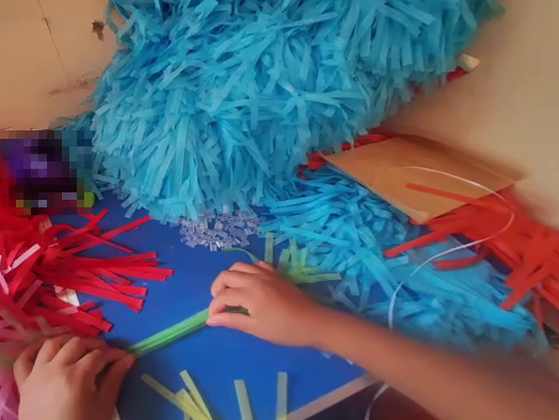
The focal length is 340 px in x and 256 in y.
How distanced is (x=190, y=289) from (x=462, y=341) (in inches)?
11.66

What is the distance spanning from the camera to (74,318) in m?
0.360

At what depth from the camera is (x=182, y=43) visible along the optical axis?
0.368 metres

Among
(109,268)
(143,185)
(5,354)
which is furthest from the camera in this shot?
(143,185)

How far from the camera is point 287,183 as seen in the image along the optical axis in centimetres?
52.8

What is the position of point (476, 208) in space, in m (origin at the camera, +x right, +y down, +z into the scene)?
(0.252, -0.012, 0.577)

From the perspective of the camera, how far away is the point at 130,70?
396 millimetres

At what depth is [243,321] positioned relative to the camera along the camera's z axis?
15.52 inches

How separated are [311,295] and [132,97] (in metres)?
0.402

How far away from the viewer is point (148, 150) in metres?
0.416

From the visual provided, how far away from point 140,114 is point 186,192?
0.156 meters

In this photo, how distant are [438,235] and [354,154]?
0.177m

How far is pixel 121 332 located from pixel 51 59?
0.486 meters

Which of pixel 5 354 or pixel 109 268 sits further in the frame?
pixel 109 268

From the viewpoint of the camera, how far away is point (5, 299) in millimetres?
321

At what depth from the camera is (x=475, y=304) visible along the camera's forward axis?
1.657 feet

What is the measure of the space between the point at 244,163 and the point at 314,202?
12.7cm

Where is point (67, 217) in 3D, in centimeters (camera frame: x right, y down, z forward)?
(-29.9, 2.3, 43.5)

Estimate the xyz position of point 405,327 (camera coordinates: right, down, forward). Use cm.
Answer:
(12.2, 16.1, 46.4)

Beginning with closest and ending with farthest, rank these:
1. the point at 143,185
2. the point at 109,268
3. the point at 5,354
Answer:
1. the point at 5,354
2. the point at 109,268
3. the point at 143,185

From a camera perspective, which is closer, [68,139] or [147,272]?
[147,272]

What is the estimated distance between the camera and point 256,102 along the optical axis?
40.3 centimetres
